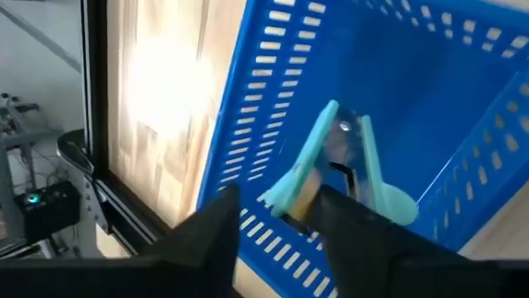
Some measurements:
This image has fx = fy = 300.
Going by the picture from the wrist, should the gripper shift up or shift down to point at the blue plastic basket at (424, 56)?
up
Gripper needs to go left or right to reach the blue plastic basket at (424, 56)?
right
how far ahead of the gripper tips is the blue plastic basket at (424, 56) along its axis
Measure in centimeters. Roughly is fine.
8 centimeters
